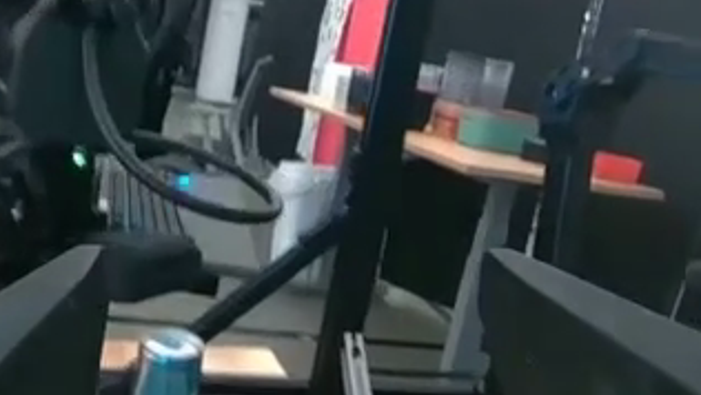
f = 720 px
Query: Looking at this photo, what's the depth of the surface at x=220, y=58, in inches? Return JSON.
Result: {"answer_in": 205.6}
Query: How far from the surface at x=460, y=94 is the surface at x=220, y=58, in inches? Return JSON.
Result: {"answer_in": 109.9}
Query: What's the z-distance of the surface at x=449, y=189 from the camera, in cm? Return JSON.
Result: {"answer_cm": 331.7}
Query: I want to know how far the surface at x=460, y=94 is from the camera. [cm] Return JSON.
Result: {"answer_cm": 288.0}
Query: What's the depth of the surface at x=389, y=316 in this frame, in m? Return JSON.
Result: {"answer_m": 3.454}
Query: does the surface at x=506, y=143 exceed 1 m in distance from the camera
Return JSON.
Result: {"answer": true}
